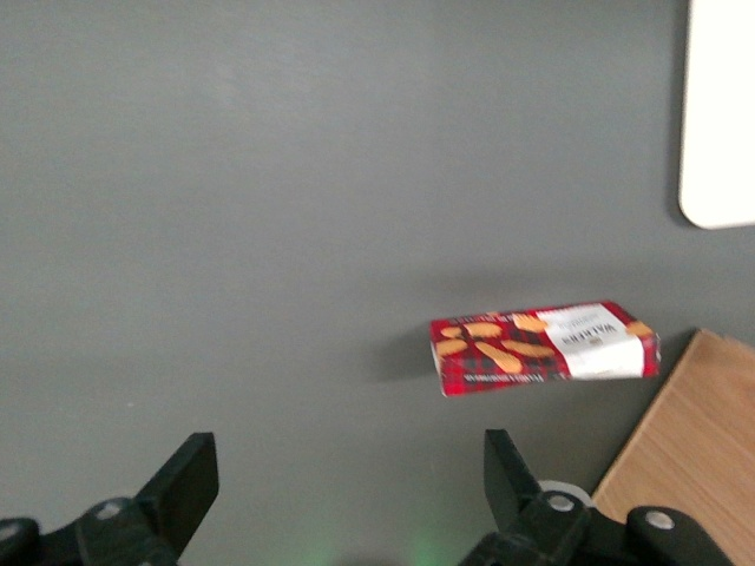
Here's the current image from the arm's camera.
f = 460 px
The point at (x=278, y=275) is 0.0cm above the work surface.
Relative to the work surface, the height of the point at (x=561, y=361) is 10.1cm.
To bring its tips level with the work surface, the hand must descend 36.3cm.
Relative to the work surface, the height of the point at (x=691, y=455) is 9.3cm.
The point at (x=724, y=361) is 5.8cm above the work surface.
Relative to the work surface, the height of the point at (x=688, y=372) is 2.7cm.
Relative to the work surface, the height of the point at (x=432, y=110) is 0.0cm.
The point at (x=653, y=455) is 5.3cm above the work surface.
